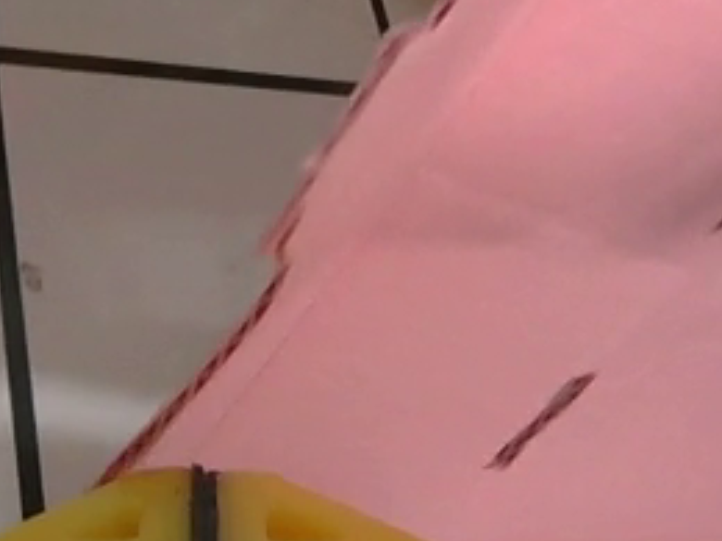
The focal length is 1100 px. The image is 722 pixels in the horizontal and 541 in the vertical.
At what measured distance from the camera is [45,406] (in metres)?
0.178

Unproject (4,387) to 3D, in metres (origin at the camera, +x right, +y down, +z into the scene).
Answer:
(-0.058, 0.019, 0.175)

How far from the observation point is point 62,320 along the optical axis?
185 millimetres

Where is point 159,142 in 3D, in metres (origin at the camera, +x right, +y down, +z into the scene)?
(-0.039, -0.025, 0.210)

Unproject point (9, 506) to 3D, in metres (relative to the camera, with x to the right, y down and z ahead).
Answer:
(-0.054, 0.037, 0.169)

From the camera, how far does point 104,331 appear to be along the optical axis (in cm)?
18.9

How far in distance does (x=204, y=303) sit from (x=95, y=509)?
120 millimetres

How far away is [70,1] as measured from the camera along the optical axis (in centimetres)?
20.9

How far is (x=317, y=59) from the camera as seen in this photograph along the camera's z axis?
0.243 m

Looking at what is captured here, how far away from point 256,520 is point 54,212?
0.395ft

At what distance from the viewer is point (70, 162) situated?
197 millimetres

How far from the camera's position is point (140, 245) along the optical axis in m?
0.199

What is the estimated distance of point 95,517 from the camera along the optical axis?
0.082 meters

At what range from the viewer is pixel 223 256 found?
0.209 meters
